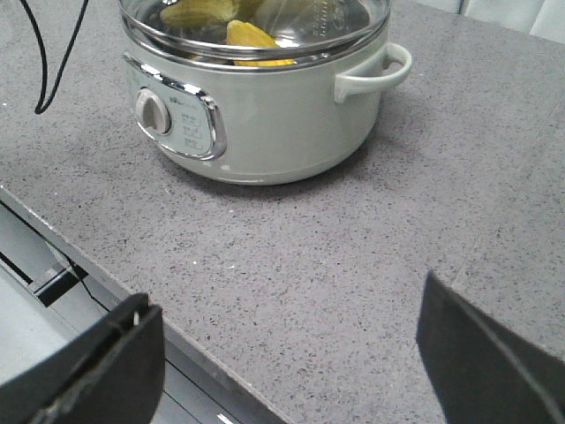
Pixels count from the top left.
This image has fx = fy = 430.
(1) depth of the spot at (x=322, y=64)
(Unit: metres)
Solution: Somewhere near 0.322 m.
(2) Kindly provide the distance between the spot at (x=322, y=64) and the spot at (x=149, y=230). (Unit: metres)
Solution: Estimated: 0.203 m.
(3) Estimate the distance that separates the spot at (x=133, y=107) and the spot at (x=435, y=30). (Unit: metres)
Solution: It's about 0.470 m.
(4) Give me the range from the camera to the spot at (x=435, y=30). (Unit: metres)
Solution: That's 0.645 m.
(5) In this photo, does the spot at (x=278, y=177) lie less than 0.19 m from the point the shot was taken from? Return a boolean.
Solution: false
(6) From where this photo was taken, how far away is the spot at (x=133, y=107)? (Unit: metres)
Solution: I'd say 0.396 m.
